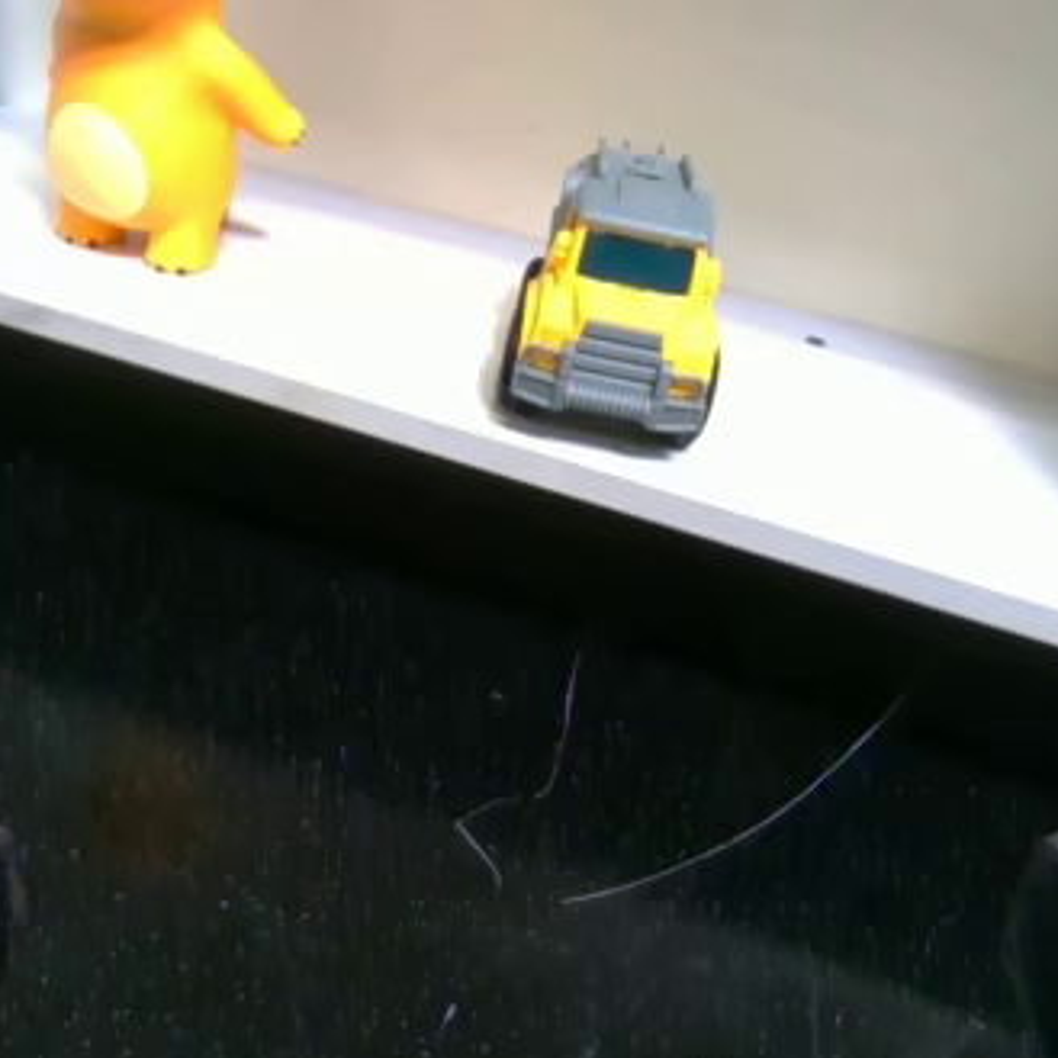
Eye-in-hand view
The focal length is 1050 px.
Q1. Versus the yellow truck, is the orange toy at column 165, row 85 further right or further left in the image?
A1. Left

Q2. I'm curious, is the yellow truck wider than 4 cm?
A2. Yep

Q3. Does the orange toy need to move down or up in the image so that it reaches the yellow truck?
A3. Down

